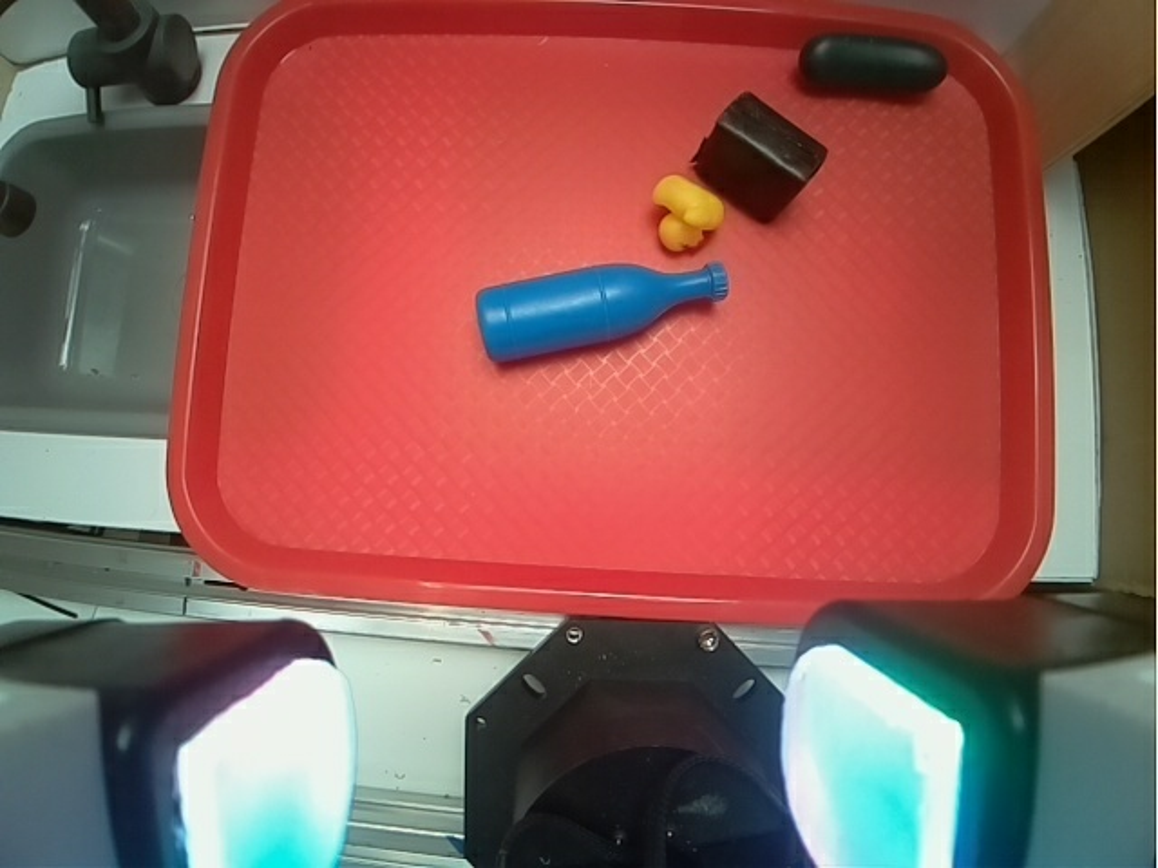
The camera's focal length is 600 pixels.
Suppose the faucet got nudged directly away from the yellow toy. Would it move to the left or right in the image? left
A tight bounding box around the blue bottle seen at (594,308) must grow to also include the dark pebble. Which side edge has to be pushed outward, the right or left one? right
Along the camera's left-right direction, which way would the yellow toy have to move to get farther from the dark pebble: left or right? left
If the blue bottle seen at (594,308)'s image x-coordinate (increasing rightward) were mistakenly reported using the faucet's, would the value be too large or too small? too small
